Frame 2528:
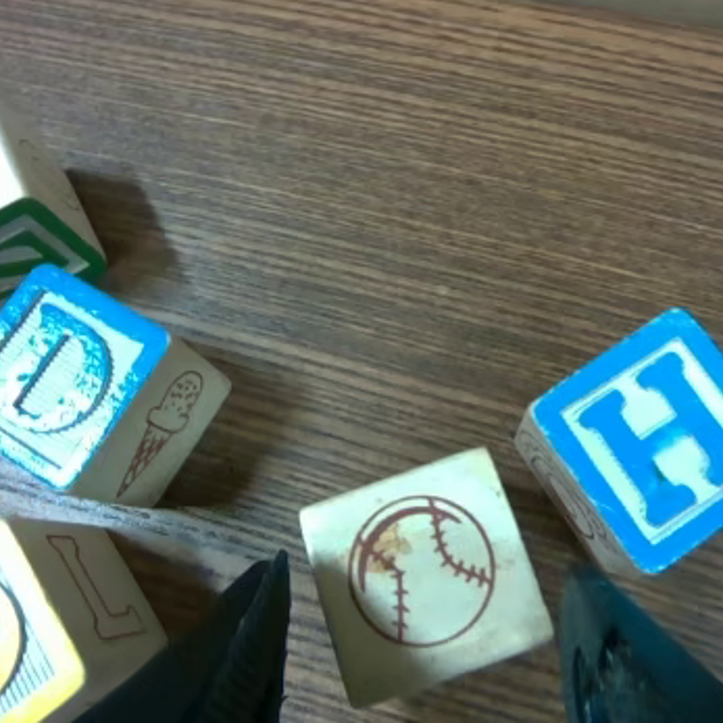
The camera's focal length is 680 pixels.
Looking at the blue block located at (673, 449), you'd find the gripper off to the left in this shot.
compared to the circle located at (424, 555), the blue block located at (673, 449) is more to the right in this shot.
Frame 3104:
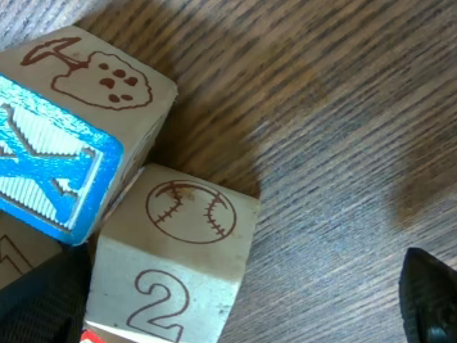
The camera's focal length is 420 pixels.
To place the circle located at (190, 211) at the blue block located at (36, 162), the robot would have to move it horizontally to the left in the image.
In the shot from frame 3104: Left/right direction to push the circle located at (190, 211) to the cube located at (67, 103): left.
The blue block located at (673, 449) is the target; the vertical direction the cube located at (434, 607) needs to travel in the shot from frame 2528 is up.
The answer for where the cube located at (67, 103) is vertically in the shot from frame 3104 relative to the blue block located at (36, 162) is up.
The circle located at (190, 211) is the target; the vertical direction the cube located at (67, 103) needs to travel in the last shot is down.
